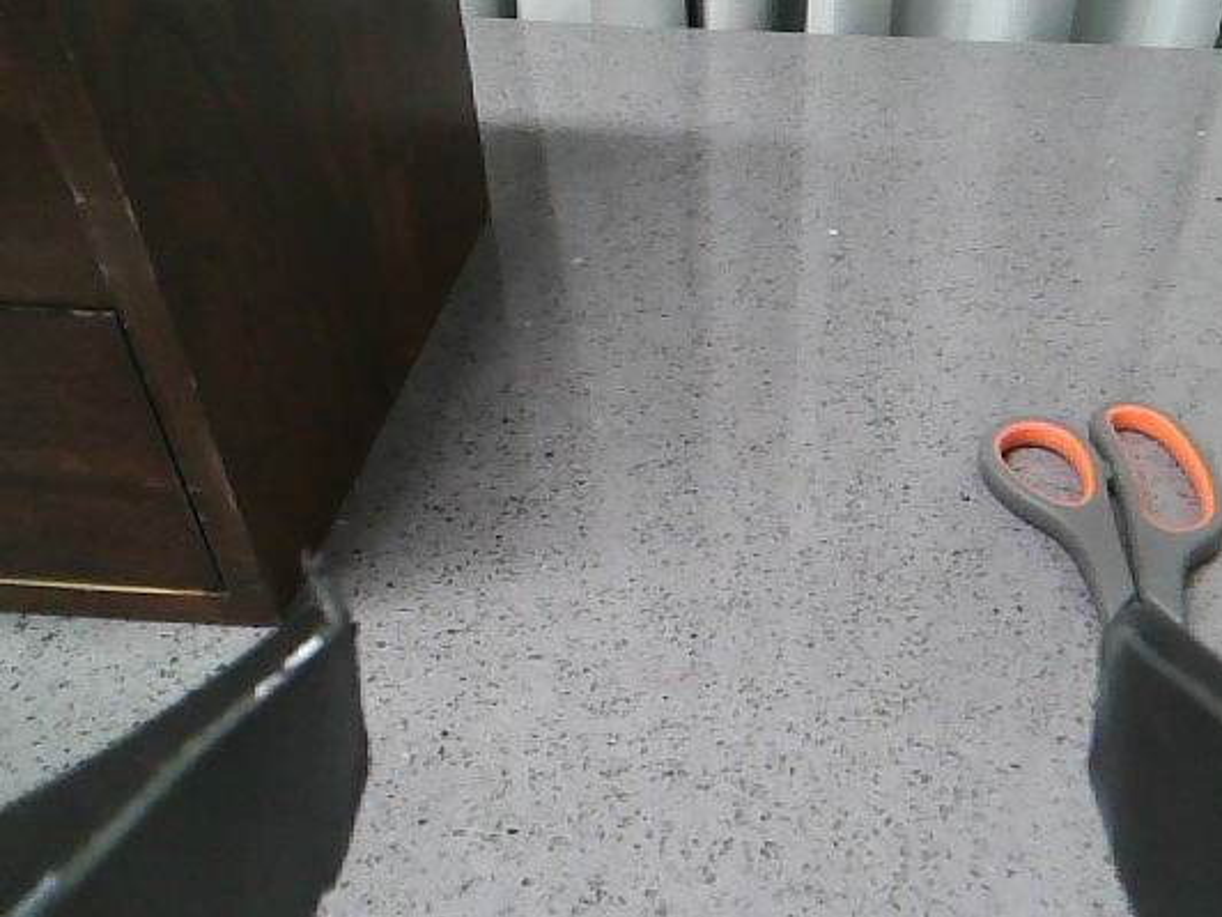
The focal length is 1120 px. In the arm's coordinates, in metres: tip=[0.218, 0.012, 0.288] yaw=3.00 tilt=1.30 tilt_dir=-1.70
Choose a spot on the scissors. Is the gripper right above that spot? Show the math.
Scissors: pixel (1131, 552)
Going straight down, the gripper lands: below the picture
Error right in the picture ≈ 0.116 m
Error up in the picture ≈ 0.179 m
Picture right, in the arm's axes = (cos(yaw), sin(yaw)) = (cos(3.00), sin(3.00)) = (-0.990, 0.141)
Picture up, in the arm's axes = (-sin(yaw), cos(yaw)) = (-0.141, -0.990)
Move = error right · picture right + error up · picture up = 0.116 · (-0.990, 0.141) + 0.179 · (-0.141, -0.990) = (-0.140, -0.161) m
Target = tip + move = (0.218, 0.012) + (-0.140, -0.161) = (0.078, -0.149) m
Distance to move = √((-0.140)² + (-0.161)²) = 0.213 m
Lined up (within 0.02 m)? 0.213 ≥ 0.02, so no
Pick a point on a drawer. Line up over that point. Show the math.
Drawer: pixel (95, 506)
Going straight down, the gripper lands: below the picture
Error right in the picture ≈ -0.182 m
Error up in the picture ≈ 0.159 m
Picture right, in the arm's axes = (cos(yaw), sin(yaw)) = (cos(3.00), sin(3.00)) = (-0.990, 0.141)
Picture up, in the arm's axes = (-sin(yaw), cos(yaw)) = (-0.141, -0.990)
Move = error right · picture right + error up · picture up = -0.182 · (-0.990, 0.141) + 0.159 · (-0.141, -0.990) = (0.158, -0.183) m
Target = tip + move = (0.218, 0.012) + (0.158, -0.183) = (0.376, -0.171) m
Distance to move = √(0.158² + (-0.183)²) = 0.242 m
Lined up before the move (within 0.02 m)? 0.242 ≥ 0.02, so no
